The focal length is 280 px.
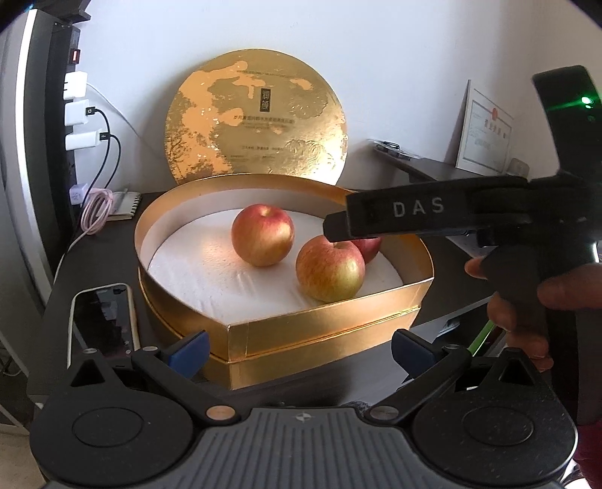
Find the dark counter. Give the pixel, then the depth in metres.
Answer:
(102,260), 0.334 metres

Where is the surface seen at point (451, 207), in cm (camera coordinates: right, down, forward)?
(5.7, -2.2, 9.7)

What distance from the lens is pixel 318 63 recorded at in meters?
0.52

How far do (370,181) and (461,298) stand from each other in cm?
47.4

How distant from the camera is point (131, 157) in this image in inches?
18.97

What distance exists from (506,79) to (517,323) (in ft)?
3.96

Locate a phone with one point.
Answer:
(102, 320)

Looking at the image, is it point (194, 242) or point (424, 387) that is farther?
point (194, 242)

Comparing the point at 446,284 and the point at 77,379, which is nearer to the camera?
the point at 77,379

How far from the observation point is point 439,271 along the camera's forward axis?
18.95 inches

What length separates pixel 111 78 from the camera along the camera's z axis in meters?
0.36

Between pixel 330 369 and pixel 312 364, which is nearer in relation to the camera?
pixel 312 364

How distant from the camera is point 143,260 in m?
0.29

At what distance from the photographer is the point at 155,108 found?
44.7 centimetres

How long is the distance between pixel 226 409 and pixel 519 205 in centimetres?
12.5

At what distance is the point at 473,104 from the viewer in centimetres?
73.2

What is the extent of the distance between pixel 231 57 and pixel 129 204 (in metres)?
0.34

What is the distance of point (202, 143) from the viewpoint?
440mm

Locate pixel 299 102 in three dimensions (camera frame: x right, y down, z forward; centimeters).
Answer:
(-1.2, -31.9, 49.1)
